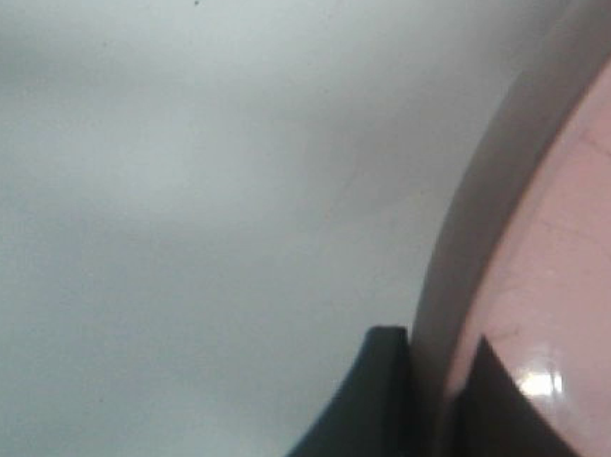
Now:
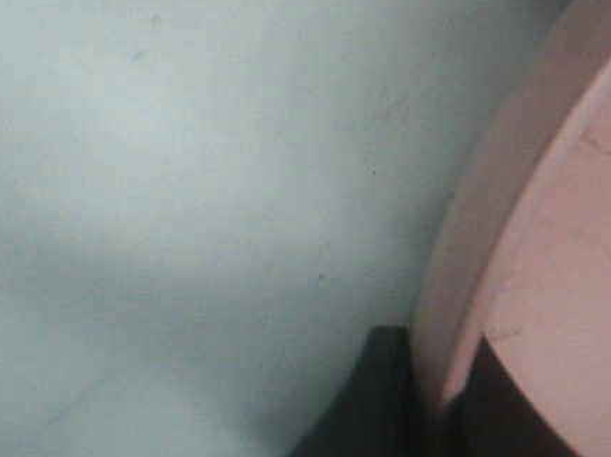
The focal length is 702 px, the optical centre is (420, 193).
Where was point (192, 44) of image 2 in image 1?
out of view
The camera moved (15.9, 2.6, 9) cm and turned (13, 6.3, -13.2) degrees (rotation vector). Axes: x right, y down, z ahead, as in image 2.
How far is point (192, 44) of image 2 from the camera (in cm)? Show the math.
Same point in image 1: out of view, so can't triangulate
Depth by eye: about 19.4 cm
